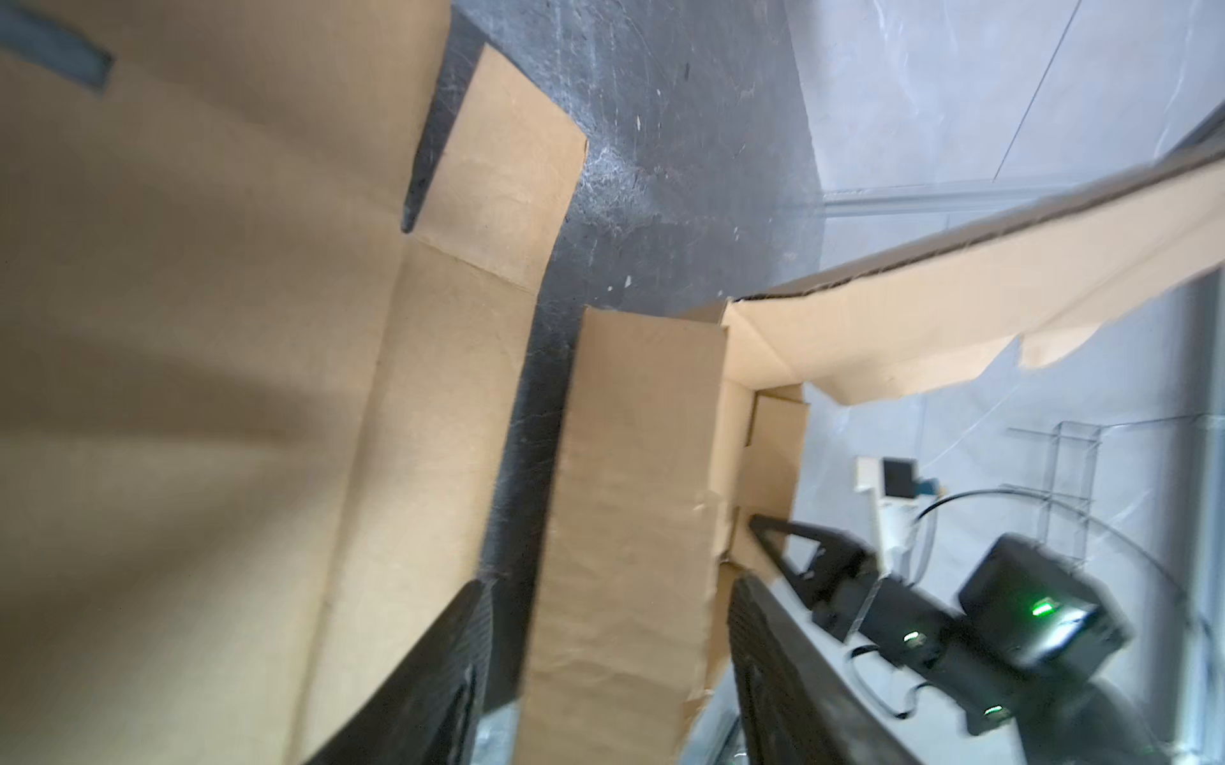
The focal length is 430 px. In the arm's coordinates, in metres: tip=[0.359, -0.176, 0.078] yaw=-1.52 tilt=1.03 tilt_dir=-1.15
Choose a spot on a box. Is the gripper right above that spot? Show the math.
Box: pixel (683, 428)
Going straight down, the gripper lands at: (431, 530)
Gap right in the image ≈ 0.052 m
Gap up in the image ≈ 0.024 m
Image right, in the arm's axes = (cos(yaw), sin(yaw)) = (cos(-1.52), sin(-1.52)) = (0.051, -0.999)
Image up, in the arm's axes = (-sin(yaw), cos(yaw)) = (0.999, 0.051)
Move = gap right * image right + gap up * image up = 0.052 * (0.051, -0.999) + 0.024 * (0.999, 0.051) = (0.027, -0.051) m
Target = tip + move = (0.359, -0.176) + (0.027, -0.051) = (0.386, -0.227) m
Distance to move = sqrt(0.027^2 + (-0.051)^2) = 0.058 m
Lined up (within 0.02 m)? 0.058 >= 0.02, so no
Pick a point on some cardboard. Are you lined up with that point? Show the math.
Cardboard: pixel (261, 359)
Going straight down, the gripper lands at: (431, 530)
Gap right in the image ≈ -0.035 m
Gap up in the image ≈ 0.052 m
Image right, in the arm's axes = (cos(yaw), sin(yaw)) = (cos(-1.52), sin(-1.52)) = (0.051, -0.999)
Image up, in the arm's axes = (-sin(yaw), cos(yaw)) = (0.999, 0.051)
Move = gap right * image right + gap up * image up = -0.035 * (0.051, -0.999) + 0.052 * (0.999, 0.051) = (0.050, 0.038) m
Target = tip + move = (0.359, -0.176) + (0.050, 0.038) = (0.409, -0.138) m
Distance to move = sqrt(0.050^2 + 0.038^2) = 0.063 m
Lined up (within 0.02 m)? 0.063 >= 0.02, so no
